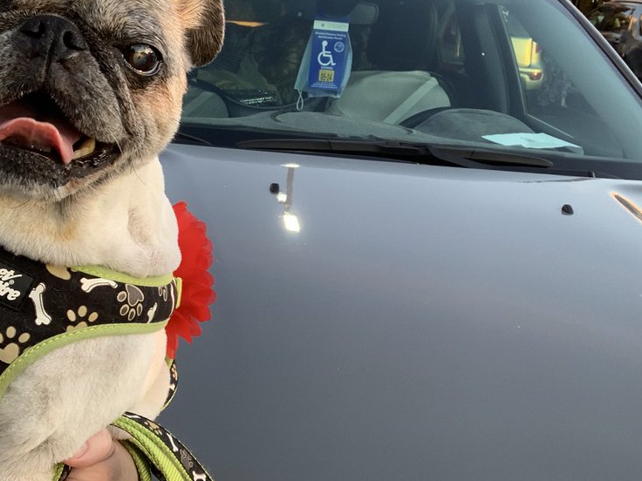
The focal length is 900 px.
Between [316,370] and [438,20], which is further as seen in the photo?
[438,20]

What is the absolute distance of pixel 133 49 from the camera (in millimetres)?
1321

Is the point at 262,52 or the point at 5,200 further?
the point at 262,52

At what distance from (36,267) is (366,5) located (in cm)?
242

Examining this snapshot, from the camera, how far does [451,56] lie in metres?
3.66

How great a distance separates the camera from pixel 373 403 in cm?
171

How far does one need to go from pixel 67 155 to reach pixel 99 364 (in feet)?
1.00

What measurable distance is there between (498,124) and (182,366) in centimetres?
187

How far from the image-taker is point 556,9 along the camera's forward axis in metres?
3.73

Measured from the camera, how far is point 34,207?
1297 mm

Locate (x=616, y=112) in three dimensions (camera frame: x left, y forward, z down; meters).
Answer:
(-1.09, 3.36, -0.47)

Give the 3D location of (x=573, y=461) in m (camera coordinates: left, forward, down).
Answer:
(-0.46, 1.66, 0.41)

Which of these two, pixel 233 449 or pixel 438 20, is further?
pixel 438 20

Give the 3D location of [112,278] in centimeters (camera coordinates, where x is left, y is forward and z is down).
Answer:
(31, 134, 6)

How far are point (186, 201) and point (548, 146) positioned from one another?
1414mm

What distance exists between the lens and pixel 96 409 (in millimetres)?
1285

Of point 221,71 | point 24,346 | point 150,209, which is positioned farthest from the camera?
point 221,71

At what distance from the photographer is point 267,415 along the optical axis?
5.49 feet

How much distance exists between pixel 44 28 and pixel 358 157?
1.76 metres

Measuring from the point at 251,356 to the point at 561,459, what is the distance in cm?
62

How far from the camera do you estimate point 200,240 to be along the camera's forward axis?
1670 mm

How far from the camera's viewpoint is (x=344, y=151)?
2.92 metres

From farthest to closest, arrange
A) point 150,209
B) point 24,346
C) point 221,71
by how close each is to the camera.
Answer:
1. point 221,71
2. point 150,209
3. point 24,346
